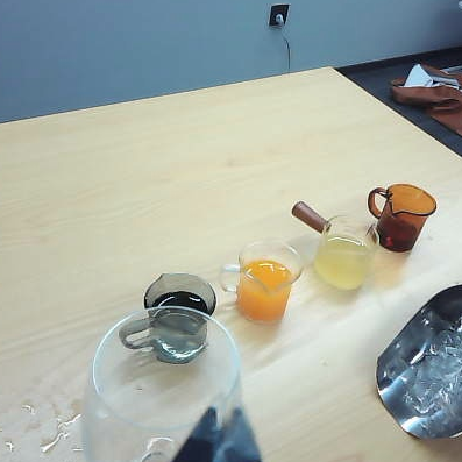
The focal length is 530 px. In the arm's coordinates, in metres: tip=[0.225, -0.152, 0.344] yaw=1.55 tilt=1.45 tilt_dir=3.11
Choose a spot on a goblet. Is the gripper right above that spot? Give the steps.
Goblet: at (162, 404)
Spot straight below the gripper: below the image
Error right in the image ≈ -0.056 m
Error up in the image ≈ 0.206 m
Image right, in the arm's axes = (cos(yaw), sin(yaw)) = (cos(1.55), sin(1.55)) = (0.021, 1.000)
Image up, in the arm's axes = (-sin(yaw), cos(yaw)) = (-1.000, 0.021)
Move = error right × image right + error up × image up = -0.056 × (0.021, 1.000) + 0.206 × (-1.000, 0.021) = (-0.207, -0.052) m
Target = tip + move = (0.225, -0.152) + (-0.207, -0.052) = (0.018, -0.204) m
Distance to move = √((-0.207)² + (-0.052)²) = 0.213 m
Lined up (within 0.02 m)? 0.213 ≥ 0.02, so no
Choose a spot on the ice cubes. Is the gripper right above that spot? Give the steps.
Ice cubes: at (456, 362)
Spot straight below the gripper: below the image
Error right in the image ≈ 0.197 m
Error up in the image ≈ 0.255 m
Image right, in the arm's axes = (cos(yaw), sin(yaw)) = (cos(1.55), sin(1.55)) = (0.021, 1.000)
Image up, in the arm's axes = (-sin(yaw), cos(yaw)) = (-1.000, 0.021)
Move = error right × image right + error up × image up = 0.197 × (0.021, 1.000) + 0.255 × (-1.000, 0.021) = (-0.251, 0.202) m
Target = tip + move = (0.225, -0.152) + (-0.251, 0.202) = (-0.026, 0.050) m
Distance to move = √((-0.251)² + 0.202²) = 0.322 m
Lined up (within 0.02 m)? 0.322 ≥ 0.02, so no
